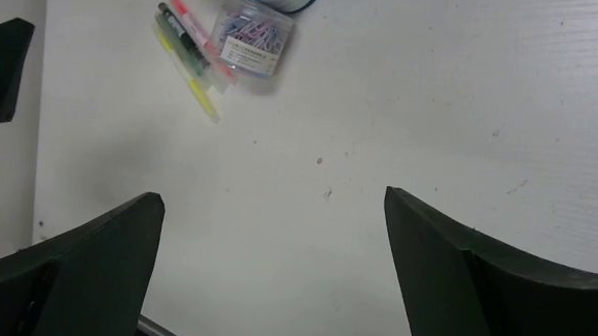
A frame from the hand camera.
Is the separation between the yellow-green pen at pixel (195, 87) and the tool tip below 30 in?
yes

